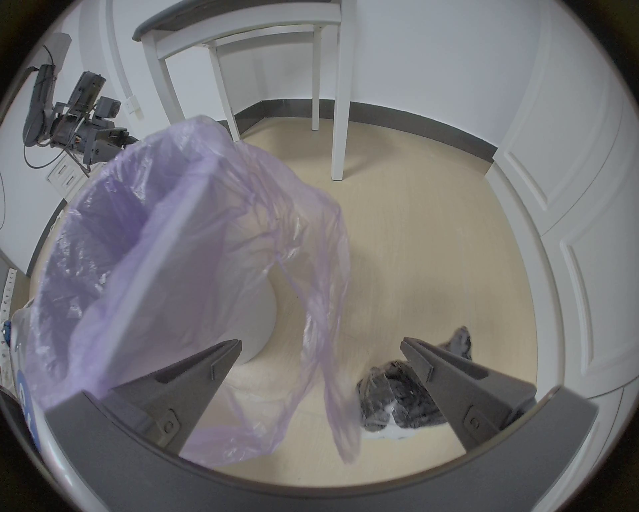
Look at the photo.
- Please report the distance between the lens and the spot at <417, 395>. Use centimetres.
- 10.7 cm
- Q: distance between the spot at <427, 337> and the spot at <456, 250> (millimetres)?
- 212 mm
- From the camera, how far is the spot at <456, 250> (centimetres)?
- 32.5 cm
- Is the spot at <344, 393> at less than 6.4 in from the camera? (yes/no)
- no
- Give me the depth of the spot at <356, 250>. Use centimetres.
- 32.6 cm
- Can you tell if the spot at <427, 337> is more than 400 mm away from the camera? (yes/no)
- no
